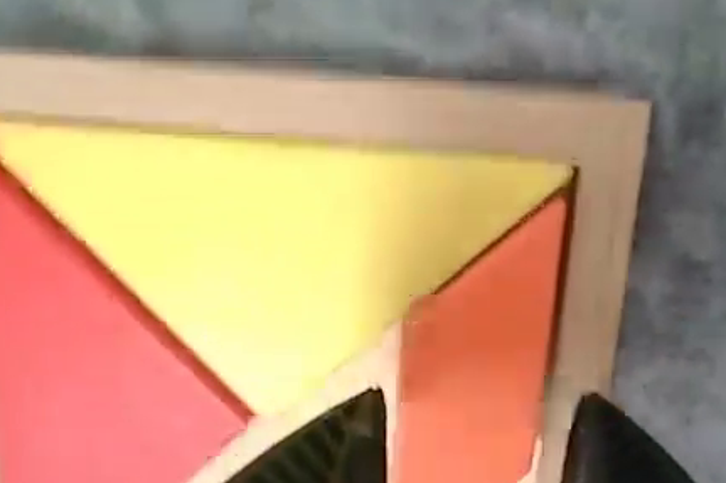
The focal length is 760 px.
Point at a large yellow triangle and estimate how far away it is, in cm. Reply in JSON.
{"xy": [283, 226], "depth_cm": 12.9}
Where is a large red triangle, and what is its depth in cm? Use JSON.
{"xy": [68, 379], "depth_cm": 13.8}
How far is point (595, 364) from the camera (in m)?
0.134
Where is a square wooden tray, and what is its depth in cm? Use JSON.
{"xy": [615, 226], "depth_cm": 12.7}
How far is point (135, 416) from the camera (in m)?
0.139
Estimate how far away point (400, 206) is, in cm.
12.7
